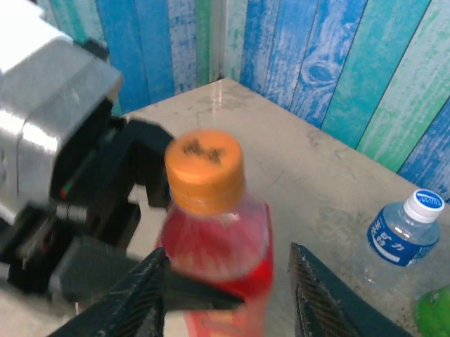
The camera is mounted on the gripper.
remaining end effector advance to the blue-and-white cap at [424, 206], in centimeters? The approach depth from the fingertips to the blue-and-white cap at [424, 206] is about 16.1 cm.
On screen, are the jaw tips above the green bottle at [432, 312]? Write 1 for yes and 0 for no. 1.
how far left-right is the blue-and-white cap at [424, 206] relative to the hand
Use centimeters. To line the gripper up with the blue-and-white cap at [424, 206], it needs to move 19.9 cm right.
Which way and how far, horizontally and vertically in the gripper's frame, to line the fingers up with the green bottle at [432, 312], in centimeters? The alignment correction needed for the green bottle at [432, 312] in the gripper frame is 23.6 cm right and 22.3 cm down.
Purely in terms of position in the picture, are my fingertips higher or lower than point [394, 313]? In the picture, the fingertips appear higher than point [394, 313].
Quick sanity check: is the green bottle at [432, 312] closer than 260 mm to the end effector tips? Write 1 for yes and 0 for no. 0
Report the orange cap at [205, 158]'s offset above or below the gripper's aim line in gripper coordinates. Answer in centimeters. The gripper's vertical error to the orange cap at [205, 158], expressed in its own frame, is 3.0 cm up.
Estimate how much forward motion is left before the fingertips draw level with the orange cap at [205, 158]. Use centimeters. For the fingertips to be even with the orange cap at [205, 158], the arm must advance 1.9 cm.
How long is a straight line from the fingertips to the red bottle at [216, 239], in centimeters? The red bottle at [216, 239] sits 1.9 cm from the gripper's fingertips.
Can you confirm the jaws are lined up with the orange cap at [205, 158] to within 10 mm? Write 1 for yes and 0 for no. 0
